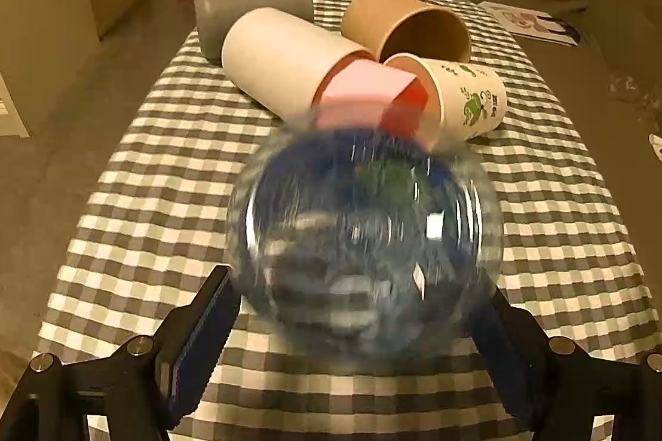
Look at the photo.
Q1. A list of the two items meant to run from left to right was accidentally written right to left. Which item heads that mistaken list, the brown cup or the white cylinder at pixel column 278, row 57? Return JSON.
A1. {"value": "the brown cup"}

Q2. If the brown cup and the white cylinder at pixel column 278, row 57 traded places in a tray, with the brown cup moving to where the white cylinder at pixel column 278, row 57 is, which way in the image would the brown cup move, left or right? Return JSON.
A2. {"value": "left"}

